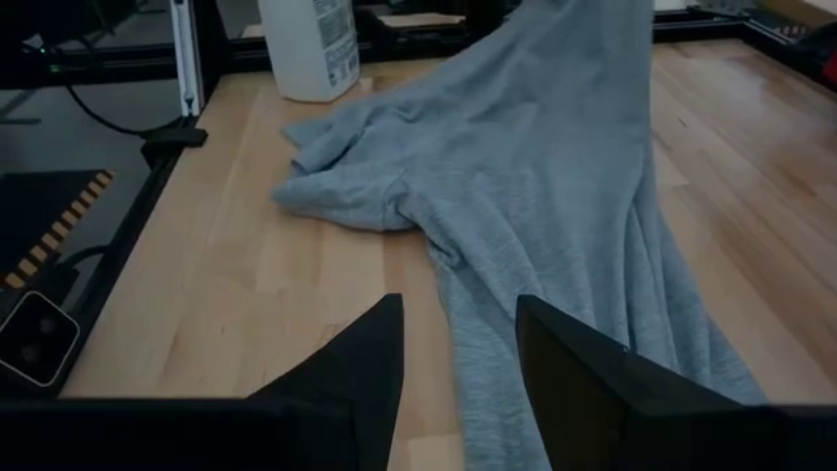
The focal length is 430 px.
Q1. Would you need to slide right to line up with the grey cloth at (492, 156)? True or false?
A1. true

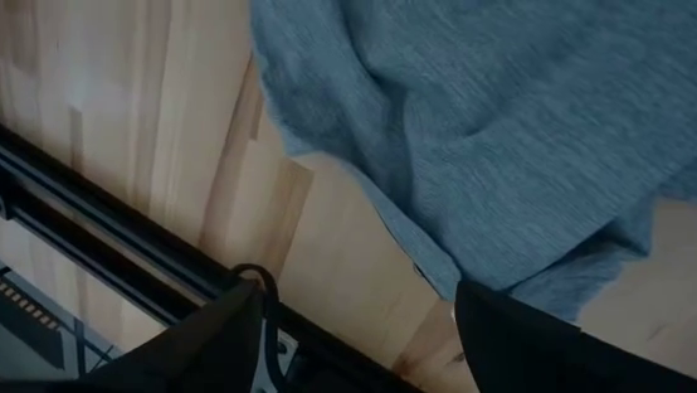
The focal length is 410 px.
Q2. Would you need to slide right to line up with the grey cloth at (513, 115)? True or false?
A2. true

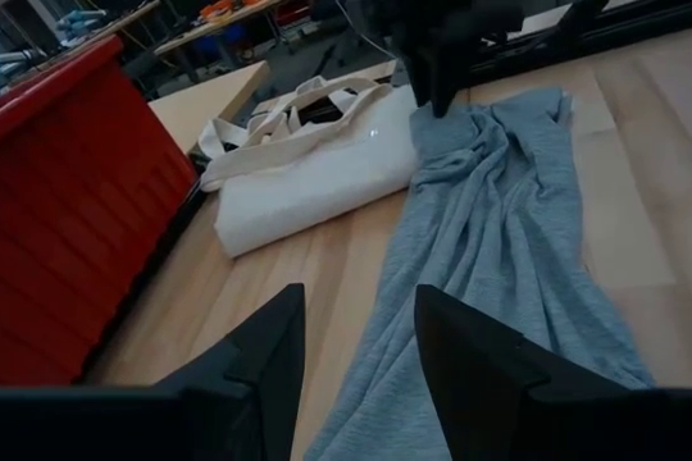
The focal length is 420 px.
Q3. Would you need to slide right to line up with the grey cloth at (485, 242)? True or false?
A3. true

